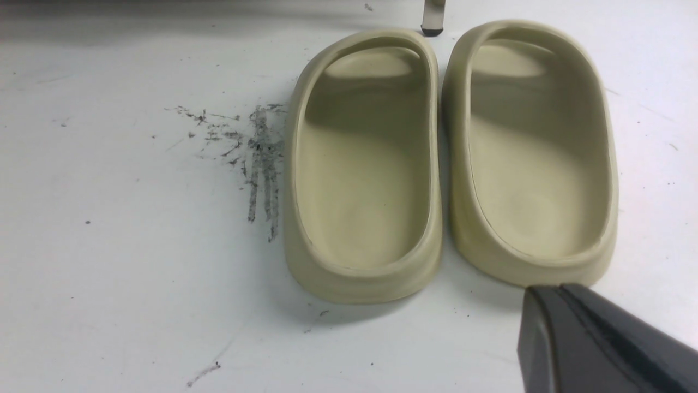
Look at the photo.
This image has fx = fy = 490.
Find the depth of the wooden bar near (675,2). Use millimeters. no wooden bar visible
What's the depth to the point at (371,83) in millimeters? 346
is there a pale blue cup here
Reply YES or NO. NO
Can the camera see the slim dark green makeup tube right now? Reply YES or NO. NO
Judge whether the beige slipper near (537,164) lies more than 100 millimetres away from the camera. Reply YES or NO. YES
